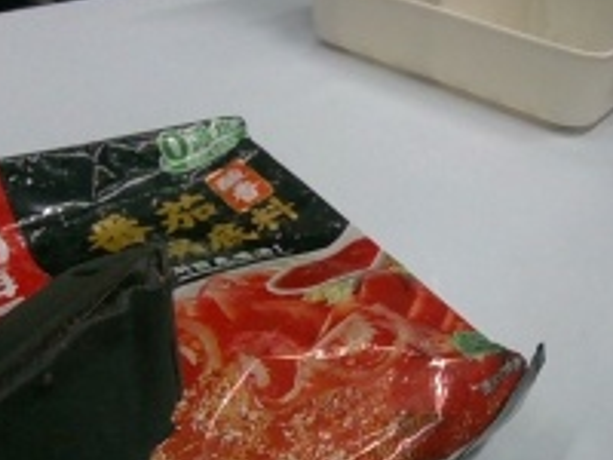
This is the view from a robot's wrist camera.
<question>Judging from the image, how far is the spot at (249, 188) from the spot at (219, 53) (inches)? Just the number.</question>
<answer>8.0</answer>
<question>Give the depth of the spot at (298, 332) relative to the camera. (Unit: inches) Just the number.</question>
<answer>7.3</answer>
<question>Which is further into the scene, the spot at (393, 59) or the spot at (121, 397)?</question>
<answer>spot at (393, 59)</answer>
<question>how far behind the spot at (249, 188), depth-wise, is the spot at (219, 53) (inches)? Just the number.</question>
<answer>6.9</answer>
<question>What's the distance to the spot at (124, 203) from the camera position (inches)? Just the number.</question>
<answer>11.0</answer>
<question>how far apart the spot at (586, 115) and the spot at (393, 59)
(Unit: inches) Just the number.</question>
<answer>5.2</answer>
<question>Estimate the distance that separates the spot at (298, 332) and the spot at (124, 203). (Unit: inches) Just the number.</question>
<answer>4.8</answer>
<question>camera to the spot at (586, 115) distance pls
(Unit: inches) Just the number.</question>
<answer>14.6</answer>
